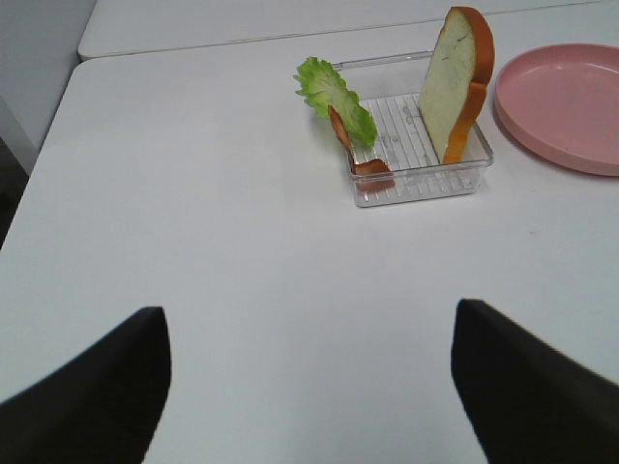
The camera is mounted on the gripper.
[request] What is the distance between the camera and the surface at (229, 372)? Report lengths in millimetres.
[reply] 371 millimetres.
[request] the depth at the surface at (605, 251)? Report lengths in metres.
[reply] 0.424 metres.
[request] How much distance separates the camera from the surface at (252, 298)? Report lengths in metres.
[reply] 0.414 metres.
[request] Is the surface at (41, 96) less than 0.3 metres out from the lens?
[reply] No.
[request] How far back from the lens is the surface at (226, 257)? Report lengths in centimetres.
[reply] 44.4 centimetres.
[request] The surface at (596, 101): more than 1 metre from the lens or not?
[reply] No.
